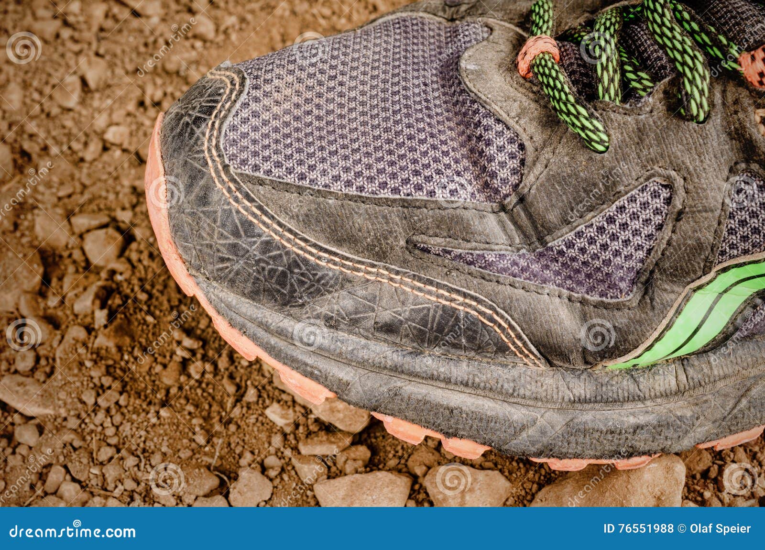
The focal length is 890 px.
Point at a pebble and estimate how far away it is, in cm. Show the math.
Location: (619, 485)
Edges: (536, 496), (684, 479)
Span in pixels = √((684 − 536)² + (496 − 479)²) = 149 px
Real span ≈ 4.0 cm
Depth = focal length × real span ÷ span in pixels = 890 × 4.0 ÷ 149 = 23.9 cm
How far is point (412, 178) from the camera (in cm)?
20.5
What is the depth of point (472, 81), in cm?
21.2
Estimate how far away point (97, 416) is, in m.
0.258
